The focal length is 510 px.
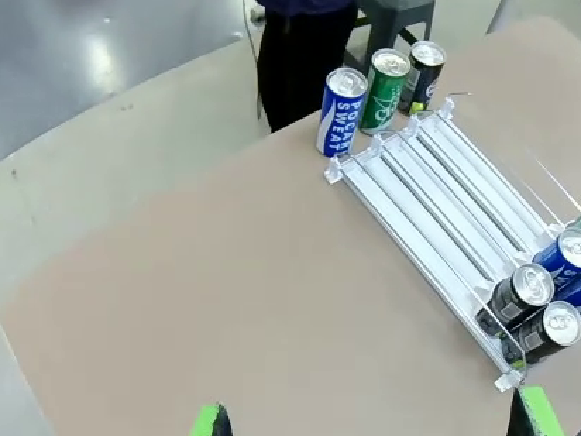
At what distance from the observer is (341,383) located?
1.886 ft

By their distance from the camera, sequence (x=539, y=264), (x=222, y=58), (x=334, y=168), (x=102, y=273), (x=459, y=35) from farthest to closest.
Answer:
(x=459, y=35) → (x=222, y=58) → (x=334, y=168) → (x=102, y=273) → (x=539, y=264)

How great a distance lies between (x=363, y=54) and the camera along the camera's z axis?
2009 mm

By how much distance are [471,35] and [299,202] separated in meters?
1.976

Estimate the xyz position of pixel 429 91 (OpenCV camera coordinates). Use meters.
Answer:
(0.204, -0.193, 0.733)

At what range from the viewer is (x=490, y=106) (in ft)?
2.648

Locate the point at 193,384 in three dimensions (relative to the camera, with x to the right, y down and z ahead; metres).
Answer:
(-0.114, 0.190, 0.563)

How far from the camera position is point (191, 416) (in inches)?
21.42

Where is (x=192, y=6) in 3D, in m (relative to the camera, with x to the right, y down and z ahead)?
(-0.456, -0.967, 2.182)

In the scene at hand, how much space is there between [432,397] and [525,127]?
0.487 metres

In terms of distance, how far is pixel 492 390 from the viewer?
1.897ft

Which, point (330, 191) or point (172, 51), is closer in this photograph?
point (330, 191)

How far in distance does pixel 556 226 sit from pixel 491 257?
13.6cm

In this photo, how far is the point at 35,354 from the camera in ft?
1.852

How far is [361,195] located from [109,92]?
151.9 centimetres

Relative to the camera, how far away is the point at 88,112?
1.841m

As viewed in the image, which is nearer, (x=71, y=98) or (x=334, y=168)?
(x=334, y=168)

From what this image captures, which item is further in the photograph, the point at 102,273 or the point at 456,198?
the point at 456,198

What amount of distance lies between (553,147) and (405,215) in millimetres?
323

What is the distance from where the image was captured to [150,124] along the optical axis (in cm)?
182.3

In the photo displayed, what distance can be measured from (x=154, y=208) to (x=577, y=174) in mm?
665

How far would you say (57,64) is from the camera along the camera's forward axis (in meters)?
1.967

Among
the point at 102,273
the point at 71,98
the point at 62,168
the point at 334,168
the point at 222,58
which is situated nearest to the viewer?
the point at 102,273
